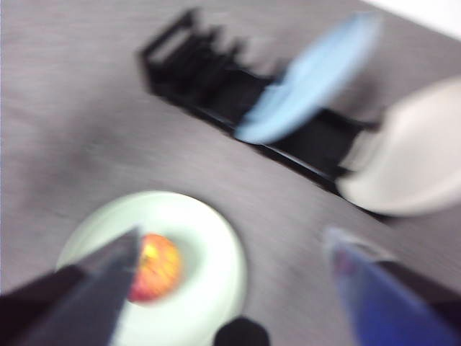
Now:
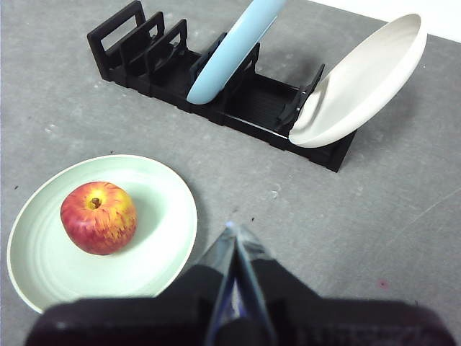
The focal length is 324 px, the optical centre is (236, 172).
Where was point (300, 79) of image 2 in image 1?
[354, 108]
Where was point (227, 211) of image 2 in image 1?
[270, 259]
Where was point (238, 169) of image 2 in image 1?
[284, 212]
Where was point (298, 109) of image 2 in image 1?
[355, 155]
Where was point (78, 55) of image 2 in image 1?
[122, 61]
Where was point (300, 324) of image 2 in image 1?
on the gripper
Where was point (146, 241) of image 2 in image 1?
[190, 289]
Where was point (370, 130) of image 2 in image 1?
hidden
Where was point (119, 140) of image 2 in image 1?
[163, 168]
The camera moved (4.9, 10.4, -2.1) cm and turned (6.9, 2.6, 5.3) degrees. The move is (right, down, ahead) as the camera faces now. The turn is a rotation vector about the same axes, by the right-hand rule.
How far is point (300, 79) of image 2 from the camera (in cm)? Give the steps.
Match in image 1: (354, 108)
Lens distortion: small
Without the rotation = (354, 108) rotated by (-6.9, -2.6, -5.3) degrees = (331, 139)
Disparity in y = 139 - 79 = 60 px
Pixels from centre = 139 - 172 = -33 px
Depth = (focal length * move down - pixels from centre * move ahead) / disparity = (324 * 10.4 - (-33) * (-2.1)) / 60 = (3369.6 - 69.3) / 60 = 3300.3 / 60 = 55.0 cm
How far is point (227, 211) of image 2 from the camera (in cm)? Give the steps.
Match in image 1: (270, 259)
Lens distortion: small
Without the rotation = (270, 259) rotated by (-6.9, -2.6, -5.3) degrees = (266, 299)
Disparity in y = 299 - 211 = 88 px
Pixels from centre = 299 - 172 = 127 px
Depth = (focal length * move down - pixels from centre * move ahead) / disparity = (324 * 10.4 - 127 * (-2.1)) / 88 = (3369.6 - (-266.7)) / 88 = 3636.3 / 88 = 41.3 cm
